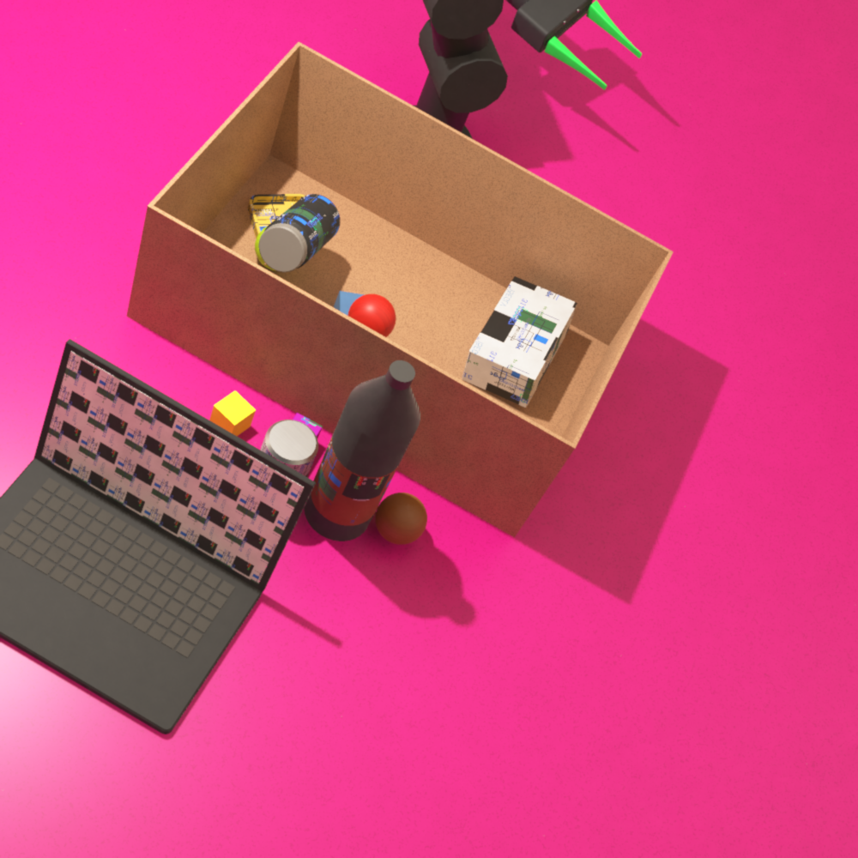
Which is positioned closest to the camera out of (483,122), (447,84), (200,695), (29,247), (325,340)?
(200,695)

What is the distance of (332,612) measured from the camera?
1.735 meters

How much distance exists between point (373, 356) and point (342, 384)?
0.083 metres

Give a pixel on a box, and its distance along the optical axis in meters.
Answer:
[519, 341], 1.976 meters

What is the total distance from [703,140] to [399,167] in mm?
684

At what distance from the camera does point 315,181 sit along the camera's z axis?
213.3 centimetres

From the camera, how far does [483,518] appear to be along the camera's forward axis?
1.876m

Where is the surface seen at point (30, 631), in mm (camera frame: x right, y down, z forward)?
(-452, 230, 1596)

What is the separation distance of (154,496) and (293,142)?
66.9 cm

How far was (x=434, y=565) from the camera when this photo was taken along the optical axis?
1.815 m

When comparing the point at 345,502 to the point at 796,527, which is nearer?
the point at 345,502

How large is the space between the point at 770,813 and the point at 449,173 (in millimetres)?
969

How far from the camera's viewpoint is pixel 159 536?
1.710m

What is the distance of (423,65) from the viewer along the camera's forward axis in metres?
2.361

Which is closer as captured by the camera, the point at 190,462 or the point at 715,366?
the point at 190,462

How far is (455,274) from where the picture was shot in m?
2.110

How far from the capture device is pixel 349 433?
1.629 m

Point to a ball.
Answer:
(401, 518)

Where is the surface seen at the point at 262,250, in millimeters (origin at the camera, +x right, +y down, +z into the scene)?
(-221, -237, 1863)
